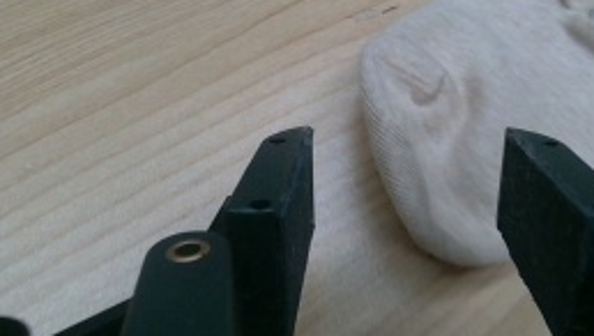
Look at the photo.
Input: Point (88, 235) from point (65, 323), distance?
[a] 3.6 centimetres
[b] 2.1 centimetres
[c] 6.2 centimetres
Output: [b] 2.1 centimetres
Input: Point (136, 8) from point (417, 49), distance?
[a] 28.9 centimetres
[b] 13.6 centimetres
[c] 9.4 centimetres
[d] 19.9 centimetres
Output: [c] 9.4 centimetres
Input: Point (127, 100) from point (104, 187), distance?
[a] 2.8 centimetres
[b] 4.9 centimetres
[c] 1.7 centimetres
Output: [a] 2.8 centimetres
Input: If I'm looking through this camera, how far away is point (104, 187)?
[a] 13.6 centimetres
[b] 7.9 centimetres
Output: [a] 13.6 centimetres
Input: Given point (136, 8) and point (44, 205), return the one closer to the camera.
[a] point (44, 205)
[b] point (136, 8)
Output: [a] point (44, 205)
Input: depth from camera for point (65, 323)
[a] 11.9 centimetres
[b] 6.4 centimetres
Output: [a] 11.9 centimetres
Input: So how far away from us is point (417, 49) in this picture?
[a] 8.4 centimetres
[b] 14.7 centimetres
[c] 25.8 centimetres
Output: [b] 14.7 centimetres
